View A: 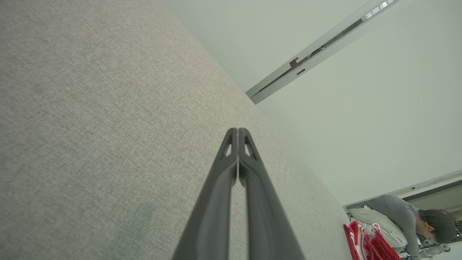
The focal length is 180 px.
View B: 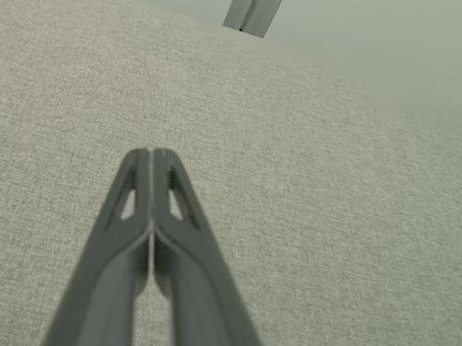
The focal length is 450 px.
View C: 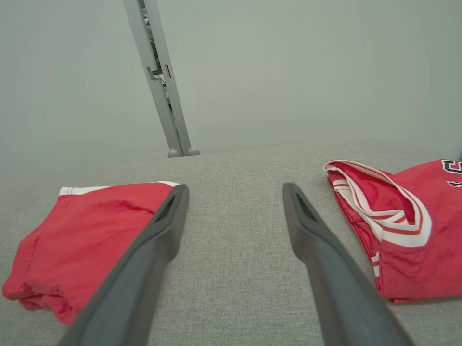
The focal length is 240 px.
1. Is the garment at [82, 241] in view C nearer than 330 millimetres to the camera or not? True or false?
True
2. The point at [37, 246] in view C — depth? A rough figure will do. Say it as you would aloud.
Two hundred thirty-six millimetres
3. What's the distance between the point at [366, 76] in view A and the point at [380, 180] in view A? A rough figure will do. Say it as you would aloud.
Six hundred seventy-one millimetres
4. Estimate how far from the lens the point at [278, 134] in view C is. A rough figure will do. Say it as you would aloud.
Seven hundred sixty-eight millimetres
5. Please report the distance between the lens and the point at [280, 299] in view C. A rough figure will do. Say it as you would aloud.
Two hundred twelve millimetres
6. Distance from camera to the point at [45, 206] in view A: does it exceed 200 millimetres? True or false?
False
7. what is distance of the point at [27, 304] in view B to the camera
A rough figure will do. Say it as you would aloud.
One hundred sixty-six millimetres
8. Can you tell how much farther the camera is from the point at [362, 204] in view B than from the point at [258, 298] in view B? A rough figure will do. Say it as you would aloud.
Seventy-nine millimetres
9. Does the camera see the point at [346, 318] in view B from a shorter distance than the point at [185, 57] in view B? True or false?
True
